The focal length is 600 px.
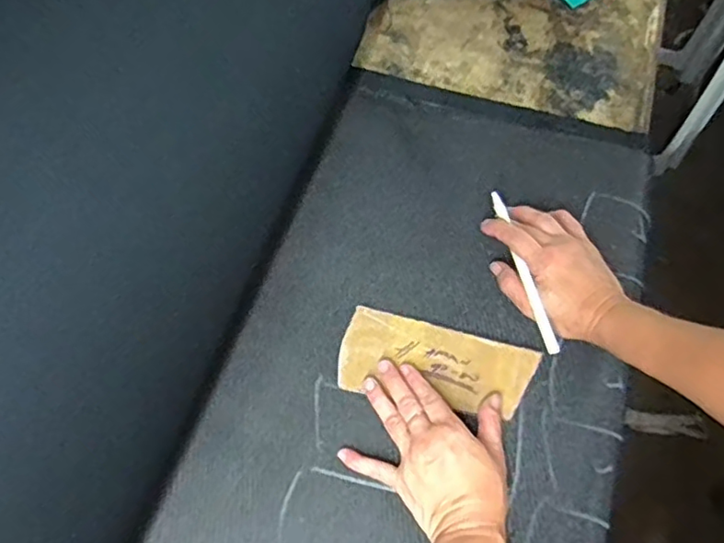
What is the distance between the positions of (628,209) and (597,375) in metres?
0.170

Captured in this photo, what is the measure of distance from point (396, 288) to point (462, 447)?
157 millimetres

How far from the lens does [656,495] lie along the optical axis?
121.2 cm

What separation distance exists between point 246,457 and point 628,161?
0.454 metres

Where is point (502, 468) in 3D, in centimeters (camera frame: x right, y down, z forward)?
(10.6, 14.9, 45.5)

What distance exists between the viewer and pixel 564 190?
581 millimetres

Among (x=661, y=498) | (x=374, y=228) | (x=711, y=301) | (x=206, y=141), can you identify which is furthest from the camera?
(x=711, y=301)

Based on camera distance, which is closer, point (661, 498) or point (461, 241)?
point (461, 241)

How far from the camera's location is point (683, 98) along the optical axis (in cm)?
162.1

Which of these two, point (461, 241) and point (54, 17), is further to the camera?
point (461, 241)

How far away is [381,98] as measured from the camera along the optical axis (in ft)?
2.031

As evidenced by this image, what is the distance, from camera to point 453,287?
1.789 feet

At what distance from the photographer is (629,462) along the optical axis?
122.1cm

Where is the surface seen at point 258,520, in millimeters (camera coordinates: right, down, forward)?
(-80, 193, 463)

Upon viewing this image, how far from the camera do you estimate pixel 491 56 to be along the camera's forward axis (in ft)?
2.134

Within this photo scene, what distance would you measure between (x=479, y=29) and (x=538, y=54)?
2.76 inches

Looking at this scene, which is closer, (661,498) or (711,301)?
(661,498)

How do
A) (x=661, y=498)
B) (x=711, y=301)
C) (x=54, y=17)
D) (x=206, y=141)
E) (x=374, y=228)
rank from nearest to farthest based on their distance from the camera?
(x=54, y=17)
(x=206, y=141)
(x=374, y=228)
(x=661, y=498)
(x=711, y=301)

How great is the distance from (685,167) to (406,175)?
1.131 m

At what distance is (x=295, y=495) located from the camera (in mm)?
470

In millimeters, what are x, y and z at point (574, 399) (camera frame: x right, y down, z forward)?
(178, 108, 506)

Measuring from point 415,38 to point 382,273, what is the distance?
28.6 cm

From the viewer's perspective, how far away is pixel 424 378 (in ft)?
1.647
